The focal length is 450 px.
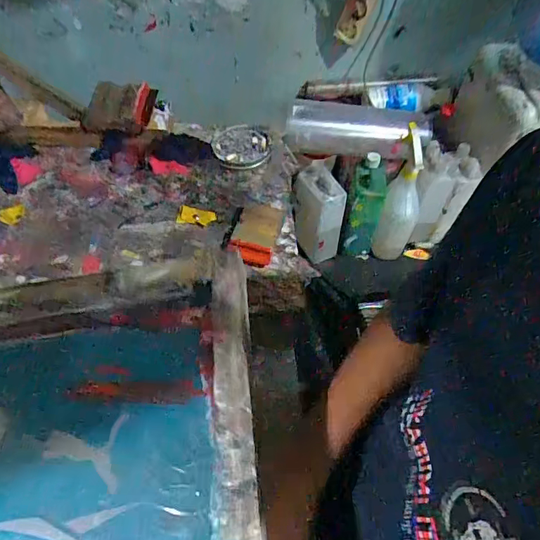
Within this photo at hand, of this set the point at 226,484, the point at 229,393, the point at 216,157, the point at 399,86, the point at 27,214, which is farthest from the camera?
the point at 399,86

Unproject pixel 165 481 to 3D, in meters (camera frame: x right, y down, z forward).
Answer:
(-0.085, 0.172, 0.367)

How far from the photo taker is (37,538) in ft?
1.18

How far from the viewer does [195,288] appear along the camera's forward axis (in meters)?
0.44

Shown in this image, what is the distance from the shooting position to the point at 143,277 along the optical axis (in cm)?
44.7

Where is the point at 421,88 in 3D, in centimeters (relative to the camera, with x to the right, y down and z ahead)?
(34.4, -41.1, 102.6)

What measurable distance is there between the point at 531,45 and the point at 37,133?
0.91m

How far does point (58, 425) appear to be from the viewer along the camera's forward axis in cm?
40.7

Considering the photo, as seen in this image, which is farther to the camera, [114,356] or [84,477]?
[114,356]

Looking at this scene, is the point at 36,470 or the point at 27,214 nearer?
the point at 36,470

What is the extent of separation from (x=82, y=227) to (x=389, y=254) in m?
0.62

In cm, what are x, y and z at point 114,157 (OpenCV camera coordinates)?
(-23.9, -17.3, 69.6)

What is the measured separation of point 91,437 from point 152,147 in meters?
0.47

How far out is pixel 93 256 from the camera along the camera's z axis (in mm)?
616

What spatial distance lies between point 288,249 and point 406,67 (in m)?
0.74

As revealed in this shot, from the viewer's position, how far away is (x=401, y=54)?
1.08 m

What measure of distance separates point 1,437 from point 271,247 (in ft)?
1.23

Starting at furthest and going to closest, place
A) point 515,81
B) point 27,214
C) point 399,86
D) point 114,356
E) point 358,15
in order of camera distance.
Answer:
point 399,86
point 358,15
point 515,81
point 27,214
point 114,356

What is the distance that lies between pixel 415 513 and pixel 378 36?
99.0cm

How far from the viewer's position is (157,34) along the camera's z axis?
100.5cm

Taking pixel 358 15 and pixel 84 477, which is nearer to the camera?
pixel 84 477

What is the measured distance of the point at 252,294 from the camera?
23.35 inches

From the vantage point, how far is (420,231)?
38.58 inches
